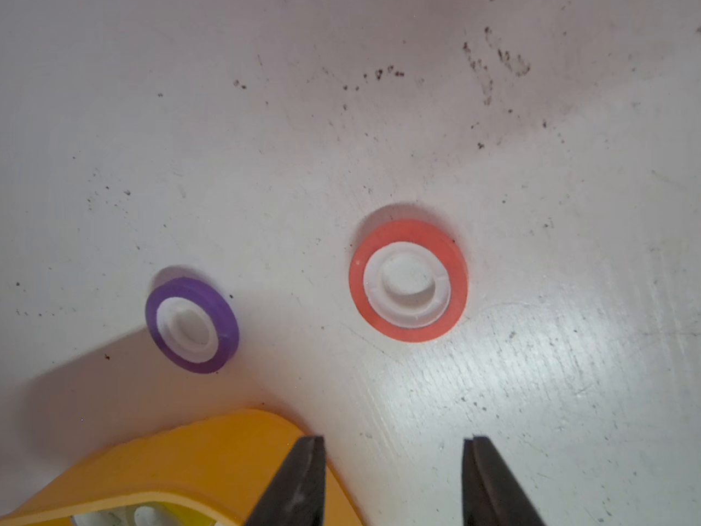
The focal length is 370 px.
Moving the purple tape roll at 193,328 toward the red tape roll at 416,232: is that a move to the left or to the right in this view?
Right.
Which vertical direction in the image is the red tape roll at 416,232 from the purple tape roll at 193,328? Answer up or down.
Up.
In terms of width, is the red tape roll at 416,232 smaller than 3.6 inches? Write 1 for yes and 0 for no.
1
